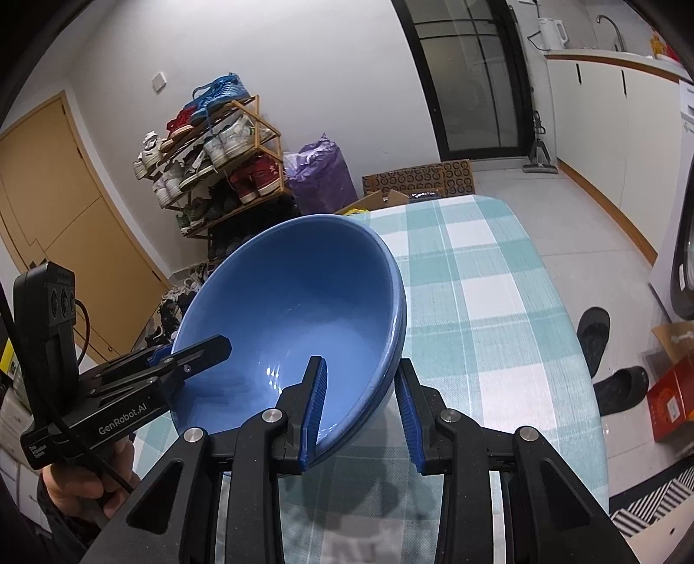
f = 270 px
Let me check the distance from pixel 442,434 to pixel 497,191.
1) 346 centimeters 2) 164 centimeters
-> 2
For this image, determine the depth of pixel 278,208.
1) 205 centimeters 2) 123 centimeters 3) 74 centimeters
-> 2
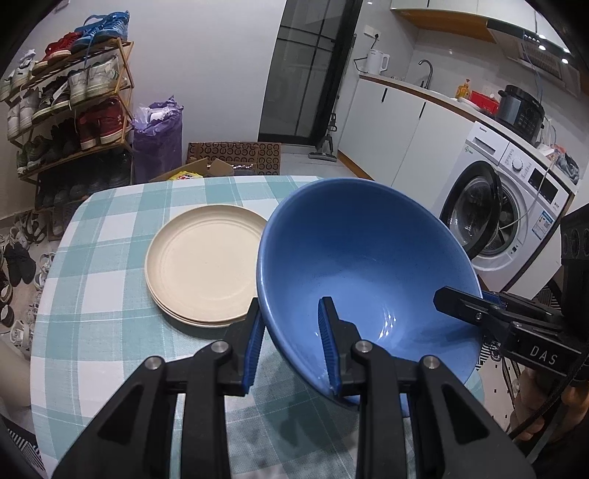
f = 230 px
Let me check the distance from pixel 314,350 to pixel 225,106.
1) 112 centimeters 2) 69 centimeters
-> 1
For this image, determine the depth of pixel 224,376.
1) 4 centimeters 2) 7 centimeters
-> 2
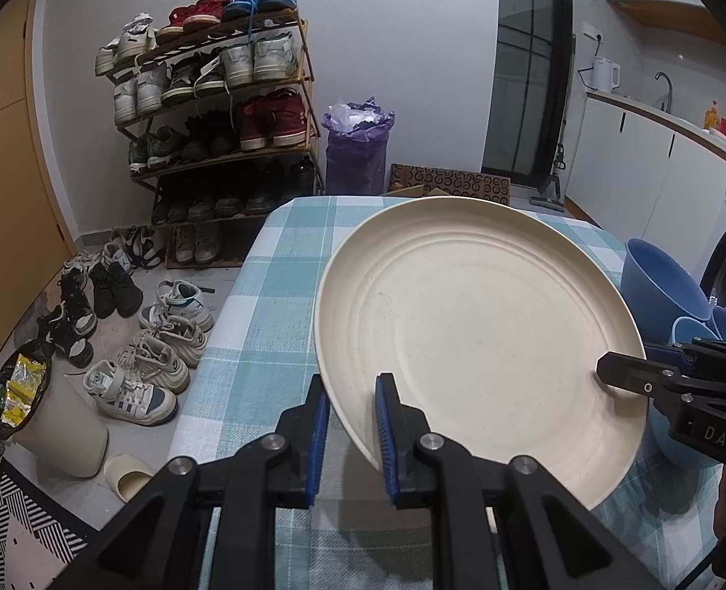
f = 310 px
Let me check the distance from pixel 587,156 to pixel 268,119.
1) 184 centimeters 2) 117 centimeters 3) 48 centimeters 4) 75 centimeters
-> 1
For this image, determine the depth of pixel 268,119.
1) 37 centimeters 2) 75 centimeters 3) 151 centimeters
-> 2
